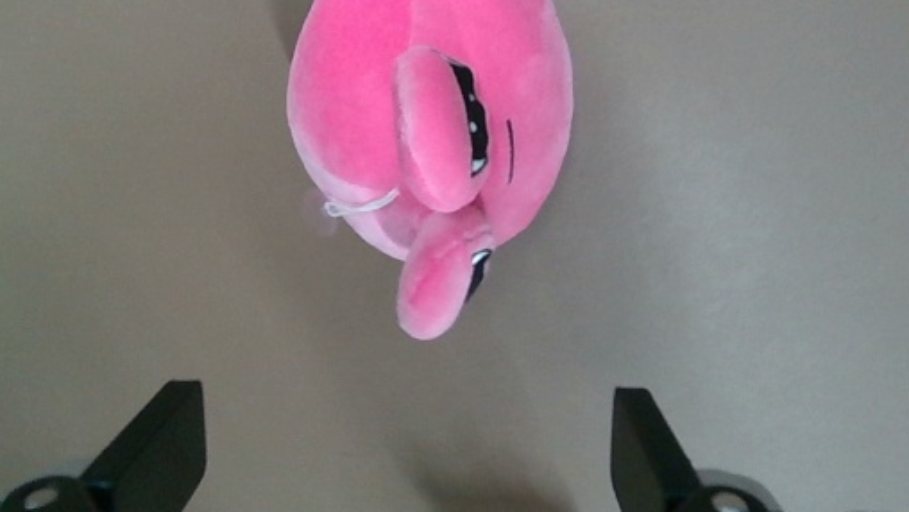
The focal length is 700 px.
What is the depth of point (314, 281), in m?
0.497
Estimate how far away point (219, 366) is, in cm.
53.9
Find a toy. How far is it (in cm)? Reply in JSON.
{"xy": [432, 106], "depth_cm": 25.0}
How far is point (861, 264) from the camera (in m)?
0.444
